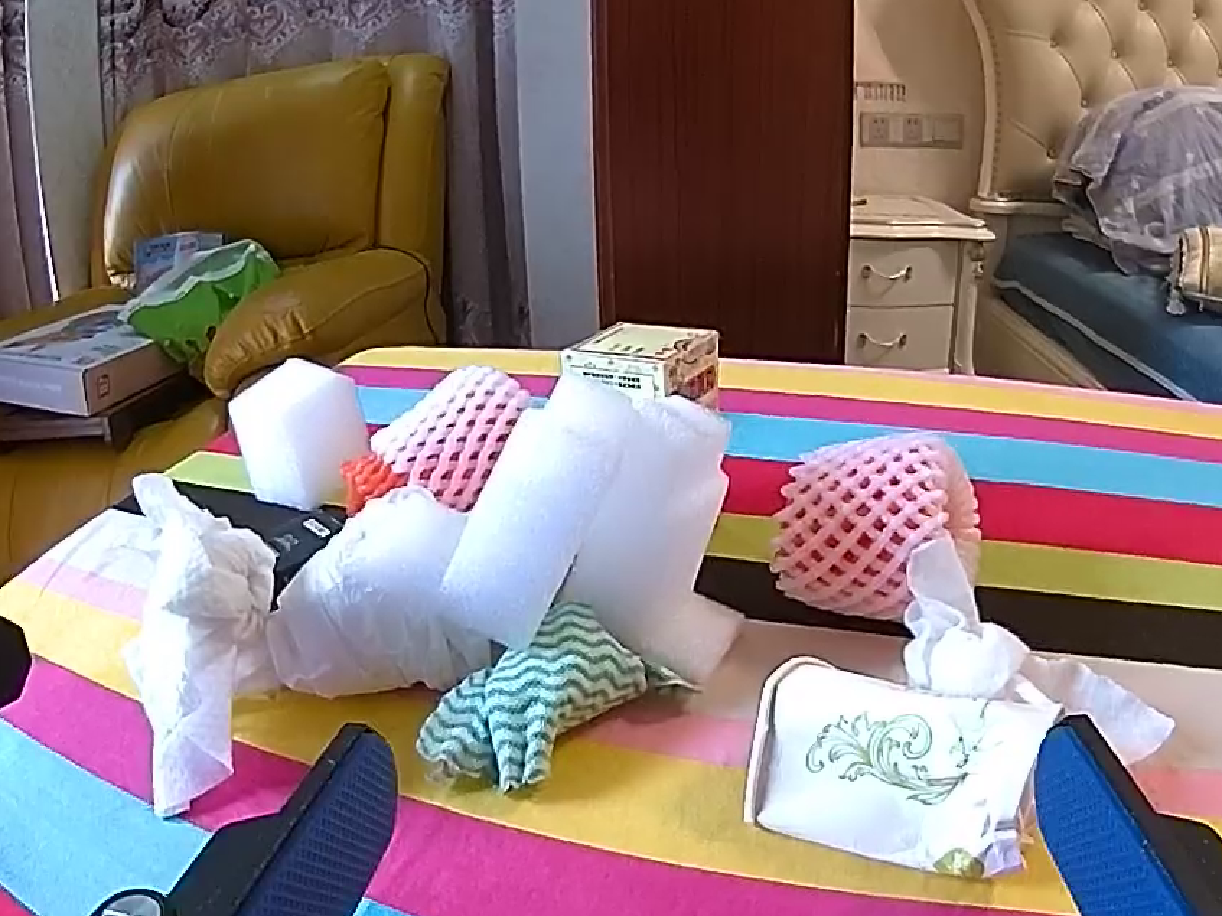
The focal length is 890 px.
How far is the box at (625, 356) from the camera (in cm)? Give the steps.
Real size: about 6.4 cm
Edges: (568, 348), (717, 369)
Size in pixels = sqrt((717 - 568)^2 + (369 - 348)^2) = 150 px
Distance = focal length * real size / size in pixels = 890 * 6.4 / 150 = 38.0 cm
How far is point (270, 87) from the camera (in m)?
1.528
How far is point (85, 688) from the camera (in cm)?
30.5
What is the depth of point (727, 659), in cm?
33.4
